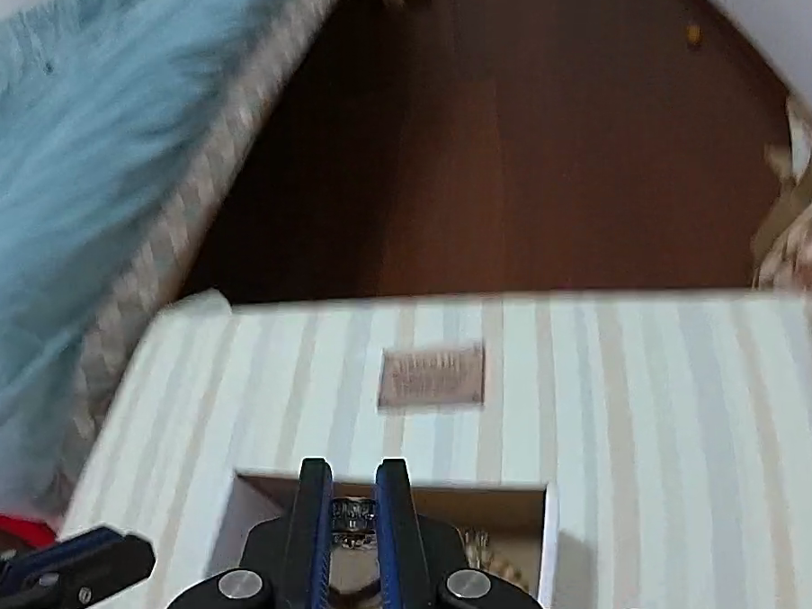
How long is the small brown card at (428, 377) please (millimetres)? ~73 mm
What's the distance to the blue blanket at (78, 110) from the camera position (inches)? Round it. ~26 in
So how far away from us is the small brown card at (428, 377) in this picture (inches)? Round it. ~15 in
